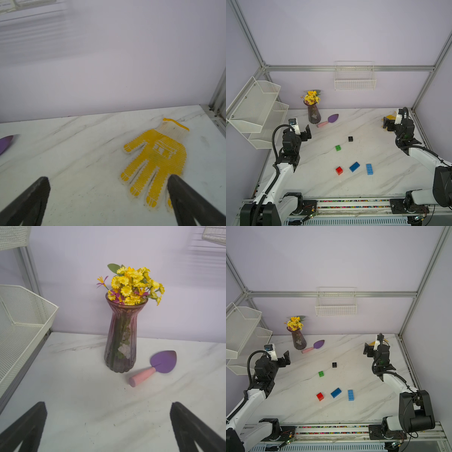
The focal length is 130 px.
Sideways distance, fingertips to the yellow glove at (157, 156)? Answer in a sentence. Taken left-right from the claw, the yellow glove at (157, 156) is located 12.6 cm to the right.
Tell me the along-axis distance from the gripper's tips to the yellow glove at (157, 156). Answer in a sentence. Depth-wise, along the approach, the yellow glove at (157, 156) lies in front of the fingers by 17.8 cm.
